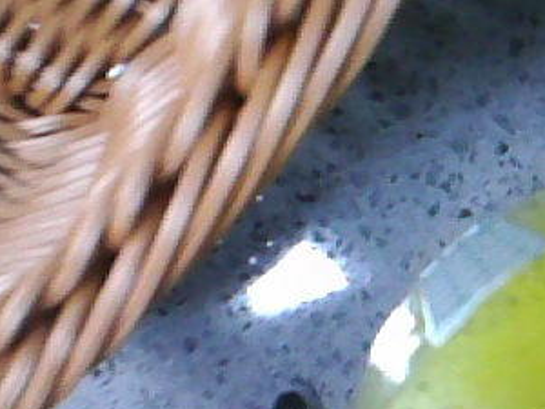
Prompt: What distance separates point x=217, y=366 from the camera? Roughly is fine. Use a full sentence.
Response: In camera coordinates, point x=217, y=366 has a depth of 18 cm.

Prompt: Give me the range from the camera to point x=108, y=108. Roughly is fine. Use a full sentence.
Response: Point x=108, y=108 has a depth from the camera of 16 cm.

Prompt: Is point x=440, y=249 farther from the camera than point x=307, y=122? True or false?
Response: True.

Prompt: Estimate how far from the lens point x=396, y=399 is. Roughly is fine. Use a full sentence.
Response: The distance between the camera and point x=396, y=399 comes out to 7 cm.

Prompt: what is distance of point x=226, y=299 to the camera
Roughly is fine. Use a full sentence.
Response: The distance between the lens and point x=226, y=299 is 18 cm.

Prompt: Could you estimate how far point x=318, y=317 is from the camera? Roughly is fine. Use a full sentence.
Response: The distance between the camera and point x=318, y=317 comes out to 17 cm.

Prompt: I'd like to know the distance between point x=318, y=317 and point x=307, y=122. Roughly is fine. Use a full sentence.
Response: Point x=307, y=122 lies at a distance from point x=318, y=317 of about 7 cm.

